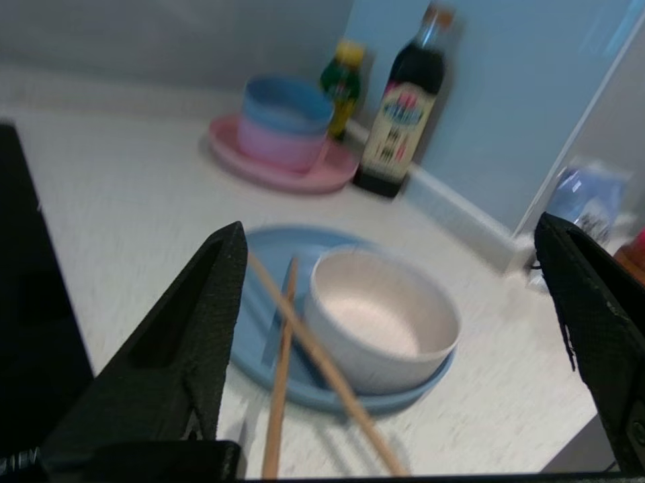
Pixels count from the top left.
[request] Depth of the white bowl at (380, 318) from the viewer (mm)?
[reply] 366
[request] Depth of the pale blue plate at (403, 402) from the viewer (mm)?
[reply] 289
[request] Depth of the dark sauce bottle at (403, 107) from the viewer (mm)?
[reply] 550
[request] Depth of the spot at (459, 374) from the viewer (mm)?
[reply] 348
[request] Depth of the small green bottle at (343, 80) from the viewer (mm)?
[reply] 669
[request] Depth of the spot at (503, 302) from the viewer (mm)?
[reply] 463
